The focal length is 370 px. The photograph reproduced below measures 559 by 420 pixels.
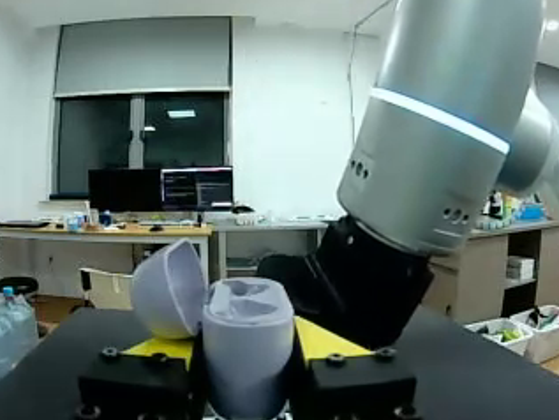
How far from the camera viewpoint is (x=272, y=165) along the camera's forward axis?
2.954 m

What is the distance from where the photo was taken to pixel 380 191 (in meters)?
0.204

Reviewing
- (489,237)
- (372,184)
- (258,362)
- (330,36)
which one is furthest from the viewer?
(330,36)

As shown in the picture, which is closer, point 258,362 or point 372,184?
point 258,362

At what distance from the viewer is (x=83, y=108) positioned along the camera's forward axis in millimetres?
2756

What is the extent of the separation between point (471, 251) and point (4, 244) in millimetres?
3257

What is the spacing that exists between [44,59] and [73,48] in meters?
0.282

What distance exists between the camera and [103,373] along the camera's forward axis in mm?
73

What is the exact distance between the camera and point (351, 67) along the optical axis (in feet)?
10.031

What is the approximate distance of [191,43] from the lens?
111.42 inches

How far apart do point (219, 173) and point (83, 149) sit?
1219 millimetres

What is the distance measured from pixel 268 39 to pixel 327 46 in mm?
519

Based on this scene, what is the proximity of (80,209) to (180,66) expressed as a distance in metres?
1.447

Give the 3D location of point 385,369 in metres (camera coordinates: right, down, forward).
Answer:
(0.027, 0.040, 0.084)

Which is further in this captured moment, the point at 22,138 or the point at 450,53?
the point at 22,138

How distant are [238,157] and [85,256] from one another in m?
1.488

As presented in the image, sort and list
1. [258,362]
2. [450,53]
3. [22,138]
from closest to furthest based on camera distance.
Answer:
[258,362] < [450,53] < [22,138]

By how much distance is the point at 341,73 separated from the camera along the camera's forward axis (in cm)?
304.3

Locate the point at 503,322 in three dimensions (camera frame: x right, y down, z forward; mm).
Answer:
(1165, 595, 1611)

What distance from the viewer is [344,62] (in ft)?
9.996

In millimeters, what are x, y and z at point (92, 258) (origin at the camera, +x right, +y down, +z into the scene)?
(-1483, 413, 2692)

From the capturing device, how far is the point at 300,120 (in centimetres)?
298.9

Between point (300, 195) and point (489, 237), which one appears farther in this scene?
point (300, 195)
